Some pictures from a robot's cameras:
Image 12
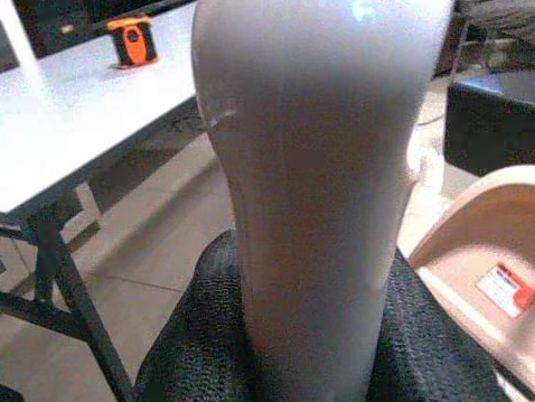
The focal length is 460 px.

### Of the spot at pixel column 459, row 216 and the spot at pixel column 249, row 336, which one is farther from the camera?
spot at pixel column 459, row 216

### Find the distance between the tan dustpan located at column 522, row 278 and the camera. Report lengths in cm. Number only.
65.8

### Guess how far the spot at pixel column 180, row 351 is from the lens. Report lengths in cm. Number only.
5.9

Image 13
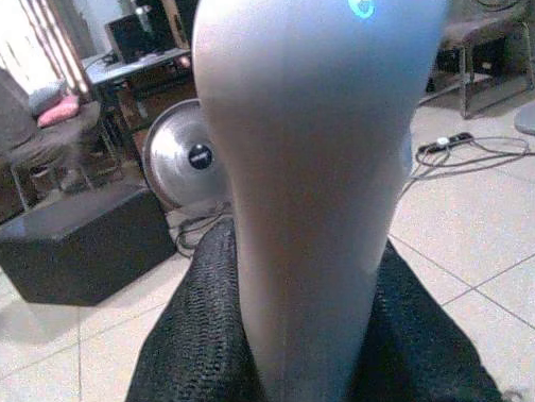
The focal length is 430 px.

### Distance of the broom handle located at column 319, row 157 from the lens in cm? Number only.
6.2

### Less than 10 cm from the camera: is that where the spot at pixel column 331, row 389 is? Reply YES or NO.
YES

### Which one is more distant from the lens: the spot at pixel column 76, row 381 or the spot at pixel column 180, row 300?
spot at pixel column 76, row 381

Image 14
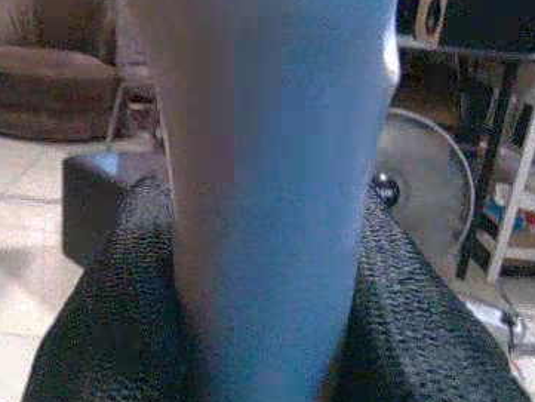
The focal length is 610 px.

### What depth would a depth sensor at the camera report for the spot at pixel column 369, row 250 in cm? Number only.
7.3

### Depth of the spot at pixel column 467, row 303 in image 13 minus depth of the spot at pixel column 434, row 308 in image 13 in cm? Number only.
98.3

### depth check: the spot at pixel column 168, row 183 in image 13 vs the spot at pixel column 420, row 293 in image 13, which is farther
spot at pixel column 168, row 183 in image 13

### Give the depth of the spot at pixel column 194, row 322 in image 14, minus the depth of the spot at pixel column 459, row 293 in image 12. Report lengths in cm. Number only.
-65.0

